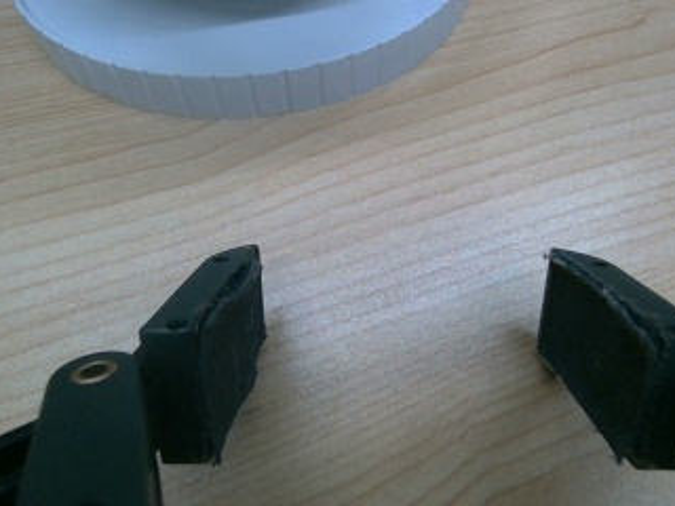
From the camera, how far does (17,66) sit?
0.159m

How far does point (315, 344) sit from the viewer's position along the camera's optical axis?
0.349ft

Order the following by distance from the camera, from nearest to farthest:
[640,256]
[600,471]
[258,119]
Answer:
1. [600,471]
2. [640,256]
3. [258,119]

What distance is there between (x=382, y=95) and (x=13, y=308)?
0.117m

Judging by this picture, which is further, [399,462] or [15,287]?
[15,287]

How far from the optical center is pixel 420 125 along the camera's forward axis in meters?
0.139

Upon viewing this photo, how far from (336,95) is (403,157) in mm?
30

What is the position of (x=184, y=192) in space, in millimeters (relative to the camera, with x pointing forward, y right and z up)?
(129, -42, 17)

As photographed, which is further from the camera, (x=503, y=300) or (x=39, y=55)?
(x=39, y=55)

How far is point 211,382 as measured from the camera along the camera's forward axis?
0.069m

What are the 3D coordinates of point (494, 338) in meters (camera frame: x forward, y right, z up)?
(0.105, 0.037, -0.020)

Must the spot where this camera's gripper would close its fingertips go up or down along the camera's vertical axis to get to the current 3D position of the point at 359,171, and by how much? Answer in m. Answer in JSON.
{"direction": "up", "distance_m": 0.031}

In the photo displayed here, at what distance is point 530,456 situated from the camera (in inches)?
3.64

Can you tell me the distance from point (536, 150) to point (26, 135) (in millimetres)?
154

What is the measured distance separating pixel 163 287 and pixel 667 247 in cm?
13.0

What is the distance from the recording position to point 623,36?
0.518 feet

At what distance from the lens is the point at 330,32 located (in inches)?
5.61

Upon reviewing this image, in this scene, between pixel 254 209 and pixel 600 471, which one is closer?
pixel 600 471

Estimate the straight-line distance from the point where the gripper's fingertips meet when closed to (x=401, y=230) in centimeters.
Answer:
1.6

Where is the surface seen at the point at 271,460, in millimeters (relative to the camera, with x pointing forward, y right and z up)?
(94, -14, -43)

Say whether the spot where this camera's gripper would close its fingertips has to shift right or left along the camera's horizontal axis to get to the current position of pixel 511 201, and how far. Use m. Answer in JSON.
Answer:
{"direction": "right", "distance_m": 0.033}

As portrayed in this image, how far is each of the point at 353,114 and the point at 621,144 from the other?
81 millimetres

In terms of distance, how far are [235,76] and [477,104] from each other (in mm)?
75

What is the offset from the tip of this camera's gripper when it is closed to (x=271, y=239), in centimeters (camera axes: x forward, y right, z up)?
(0.8, -3.2, 1.1)

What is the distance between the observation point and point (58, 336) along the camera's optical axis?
0.110 metres

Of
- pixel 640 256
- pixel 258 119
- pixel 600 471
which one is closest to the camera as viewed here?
pixel 600 471

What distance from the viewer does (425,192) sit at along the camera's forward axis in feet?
0.415
